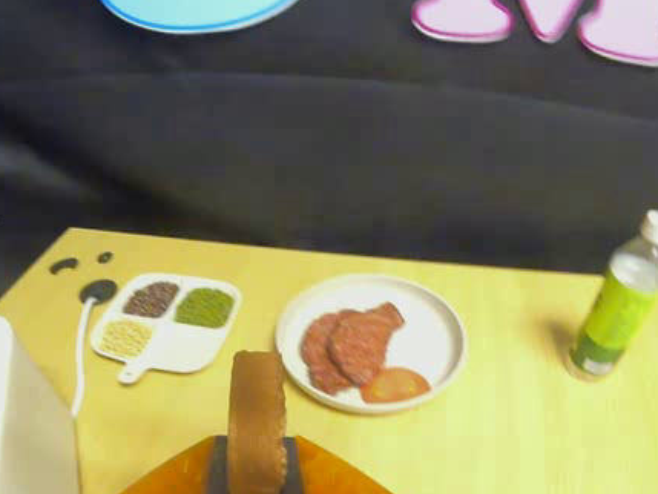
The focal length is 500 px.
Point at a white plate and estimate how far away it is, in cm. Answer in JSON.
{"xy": [430, 344], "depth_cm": 52.0}
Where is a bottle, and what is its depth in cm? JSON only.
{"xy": [635, 275], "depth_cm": 36.7}
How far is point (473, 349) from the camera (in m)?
0.513
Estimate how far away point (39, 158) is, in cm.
77.5
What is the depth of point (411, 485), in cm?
38.1
